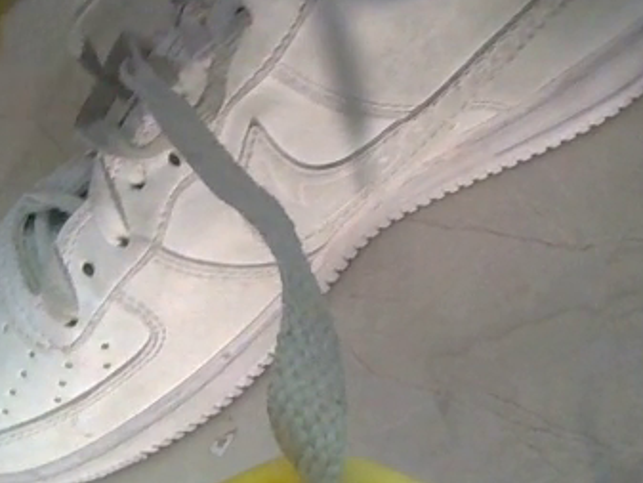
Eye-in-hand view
The 3D distance between the spot at (96, 33) and the spot at (420, 163) comes to 9.1 centimeters.
A straight line from the spot at (378, 245) to the spot at (54, 0) would be 19.9 centimeters long.
Of the spot at (14, 115) and the spot at (420, 163), the more remote from the camera is the spot at (14, 115).
